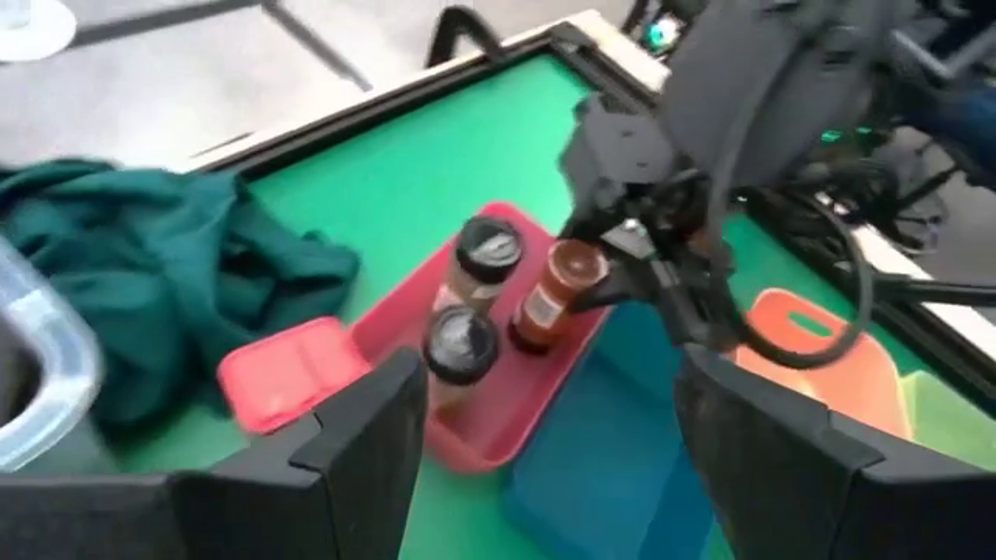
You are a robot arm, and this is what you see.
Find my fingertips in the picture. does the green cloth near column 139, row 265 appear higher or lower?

higher

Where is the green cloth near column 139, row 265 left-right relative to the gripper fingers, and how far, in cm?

left by 22.9

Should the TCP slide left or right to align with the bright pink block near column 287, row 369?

left

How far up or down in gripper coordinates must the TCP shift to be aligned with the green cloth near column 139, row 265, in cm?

down by 3.6

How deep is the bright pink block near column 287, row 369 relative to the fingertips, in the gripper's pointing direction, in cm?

13.9

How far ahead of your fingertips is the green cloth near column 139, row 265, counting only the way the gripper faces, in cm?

18.8

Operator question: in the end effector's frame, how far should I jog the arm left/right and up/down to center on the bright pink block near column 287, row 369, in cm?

left by 12.5, down by 7.8

